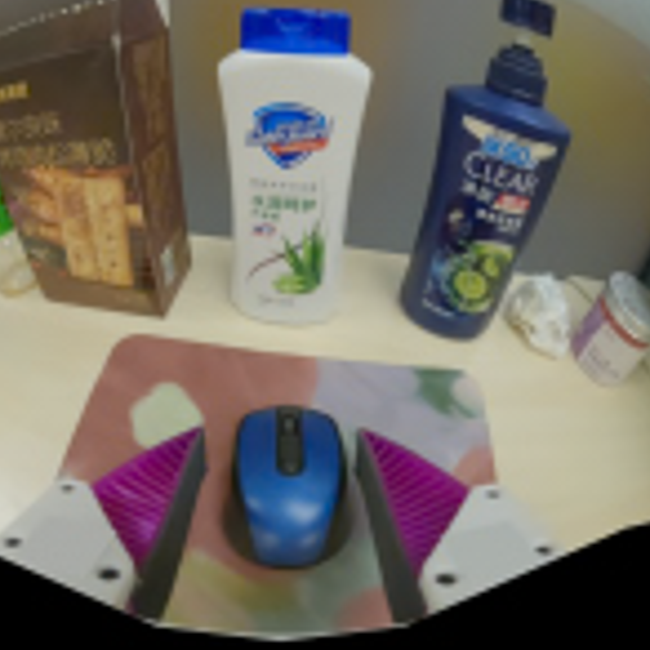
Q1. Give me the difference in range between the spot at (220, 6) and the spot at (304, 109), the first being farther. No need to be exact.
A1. 10cm

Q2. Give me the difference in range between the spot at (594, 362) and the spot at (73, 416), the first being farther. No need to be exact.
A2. 5cm

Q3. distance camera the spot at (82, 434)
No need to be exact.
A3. 20cm

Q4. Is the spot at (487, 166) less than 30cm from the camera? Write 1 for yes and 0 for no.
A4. 1

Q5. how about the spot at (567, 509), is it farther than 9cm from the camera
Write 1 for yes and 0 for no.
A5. 1

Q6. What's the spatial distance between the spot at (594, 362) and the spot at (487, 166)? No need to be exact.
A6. 19cm

